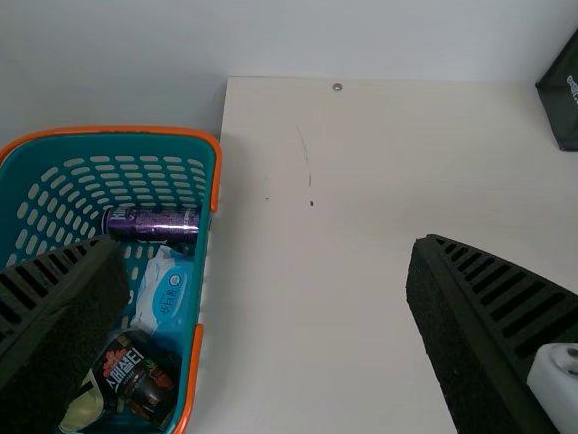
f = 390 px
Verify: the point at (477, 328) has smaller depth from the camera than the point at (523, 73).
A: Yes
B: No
A
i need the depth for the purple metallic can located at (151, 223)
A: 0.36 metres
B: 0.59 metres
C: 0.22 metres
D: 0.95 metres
B
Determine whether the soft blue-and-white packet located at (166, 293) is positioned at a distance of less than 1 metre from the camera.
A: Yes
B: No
A
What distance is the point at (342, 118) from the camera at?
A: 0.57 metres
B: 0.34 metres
A
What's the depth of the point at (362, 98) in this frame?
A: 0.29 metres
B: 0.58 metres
B
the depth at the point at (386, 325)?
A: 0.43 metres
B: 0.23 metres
A
